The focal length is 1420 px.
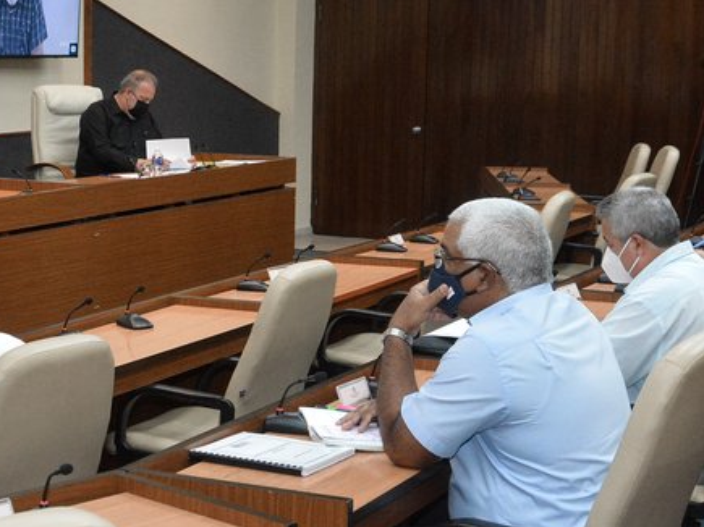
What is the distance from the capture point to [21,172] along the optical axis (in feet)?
29.1

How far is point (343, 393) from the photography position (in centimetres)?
342

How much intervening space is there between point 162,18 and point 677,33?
4.10m

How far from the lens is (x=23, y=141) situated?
30.0ft

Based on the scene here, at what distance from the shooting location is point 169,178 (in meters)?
6.98

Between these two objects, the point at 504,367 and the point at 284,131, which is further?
the point at 284,131

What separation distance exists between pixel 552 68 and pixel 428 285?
8.94m

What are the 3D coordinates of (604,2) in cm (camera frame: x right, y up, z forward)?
(204, 211, 1150)

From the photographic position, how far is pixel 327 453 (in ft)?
9.95

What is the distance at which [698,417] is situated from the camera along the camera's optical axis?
9.08 feet

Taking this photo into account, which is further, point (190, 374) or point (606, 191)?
point (606, 191)

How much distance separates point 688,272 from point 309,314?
1.14 metres

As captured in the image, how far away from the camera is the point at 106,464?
4.62 m

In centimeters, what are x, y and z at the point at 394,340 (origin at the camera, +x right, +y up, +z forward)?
(9, -17, 307)

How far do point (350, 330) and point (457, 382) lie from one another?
314 cm

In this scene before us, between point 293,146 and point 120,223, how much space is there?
5770 millimetres

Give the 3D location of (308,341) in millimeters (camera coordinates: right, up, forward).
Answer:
(-135, -243, 4381)

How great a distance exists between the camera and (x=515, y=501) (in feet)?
9.43

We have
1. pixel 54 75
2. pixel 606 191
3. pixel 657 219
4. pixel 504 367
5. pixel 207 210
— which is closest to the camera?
pixel 504 367

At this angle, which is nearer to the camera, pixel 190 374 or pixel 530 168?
pixel 190 374

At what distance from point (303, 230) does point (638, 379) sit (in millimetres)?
8776

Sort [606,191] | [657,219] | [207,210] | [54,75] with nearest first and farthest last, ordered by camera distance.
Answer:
[657,219], [207,210], [54,75], [606,191]

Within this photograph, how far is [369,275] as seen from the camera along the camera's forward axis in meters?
5.78
